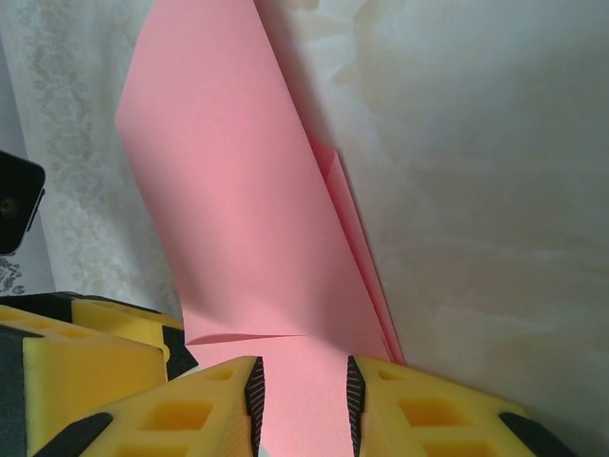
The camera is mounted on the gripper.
- Which of the spot at pixel <176, 410> or the paper at <238, 219> is the shorter distance from the camera?
= spot at pixel <176, 410>
- How far does the camera sit from the spot at pixel <284, 345> (centimetres)?
= 11.5
- Estimate the distance from the camera to the spot at pixel <356, 168>. In centimetres, please.
= 8.6
- What's the distance from my viewpoint to the spot at pixel <385, 145> (centimetres)?
= 7.9
- Could you check which is nearer to the camera, the spot at pixel <311, 288> or the spot at pixel <545, 129>?
= spot at pixel <545, 129>
- camera to the spot at pixel <323, 303> distance pls
In centimetres, please.
= 10.0
